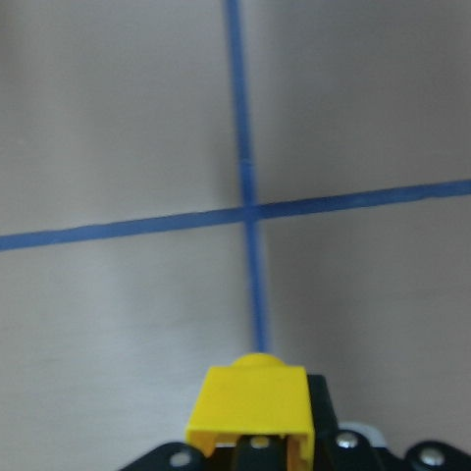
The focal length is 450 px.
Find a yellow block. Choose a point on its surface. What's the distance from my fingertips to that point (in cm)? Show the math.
Where the fingertips would meet: at (296, 400), depth ≈ 16.0 cm
Yellow block: at (257, 396), depth ≈ 13.1 cm
Forward = object depth − fingertip depth = 13.1 − 16.0 = -2.9 cm
Right of the fingertips ≈ -1.4 cm
Down from the fingertips ≈ -1.1 cm
Straight-line distance = √(forward² + right² + down²) = √((-2.9)² + (-1.4)² + (-1.1)²) = 3.4 cm
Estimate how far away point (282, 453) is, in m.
0.110
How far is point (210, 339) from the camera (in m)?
0.314
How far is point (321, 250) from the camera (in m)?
0.308
